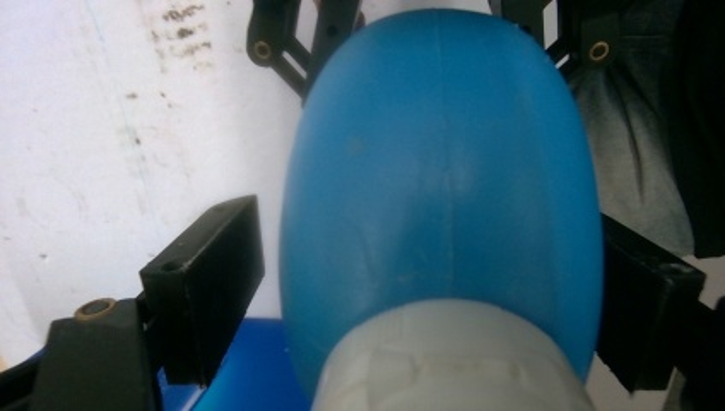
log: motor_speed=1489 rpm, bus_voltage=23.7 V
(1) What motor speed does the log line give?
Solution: The motor speed is 1489 rpm.
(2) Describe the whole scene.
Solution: A smooth blue bottle with a whitish cap fills the middle of the view, with black gripper fingers and linkages on both sides. Behind it on the left is a white surface with dark smudges, and something bright blue shows at the bottom. On the right there is some grey fabric next to a dark area.
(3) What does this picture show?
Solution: It shows a close view of a blue plastic bottle with a pale cap, with black gripper parts around it.
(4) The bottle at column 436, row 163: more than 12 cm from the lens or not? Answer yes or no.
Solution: No
